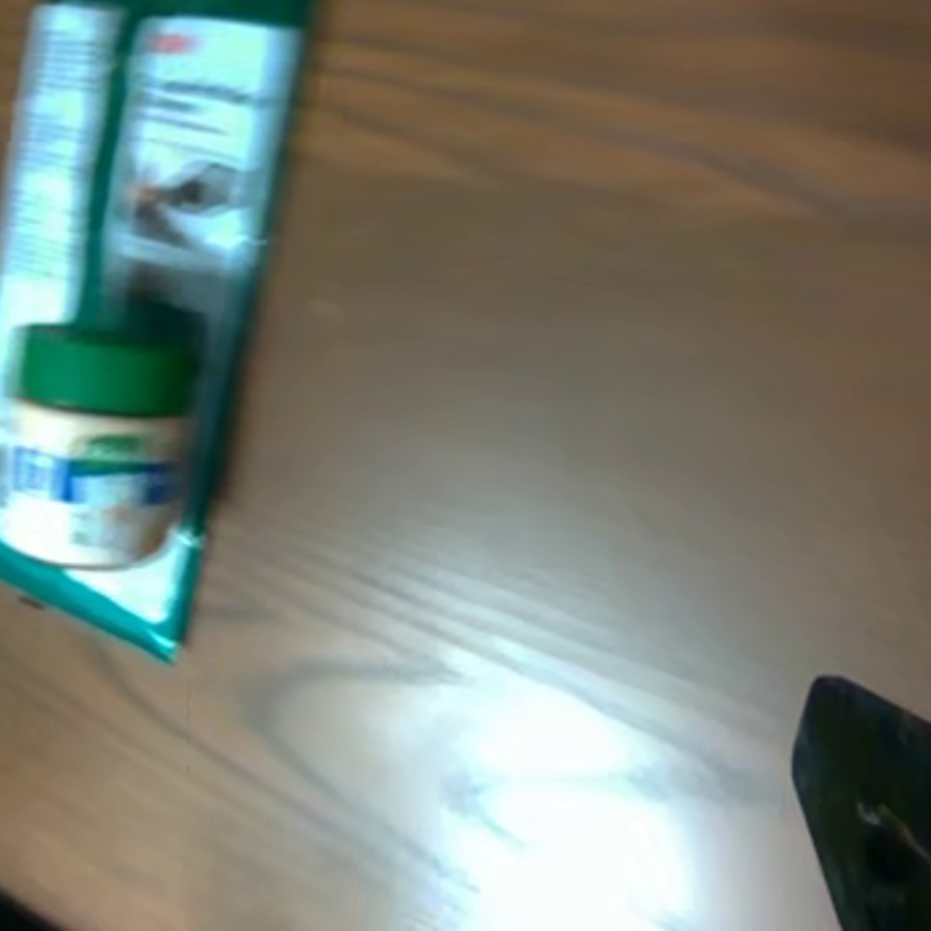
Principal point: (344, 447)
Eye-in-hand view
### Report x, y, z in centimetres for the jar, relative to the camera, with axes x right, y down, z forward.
(-8.4, -2.3, 30.4)

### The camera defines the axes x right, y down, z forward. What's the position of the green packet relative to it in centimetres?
(-6.9, -15.6, 33.7)

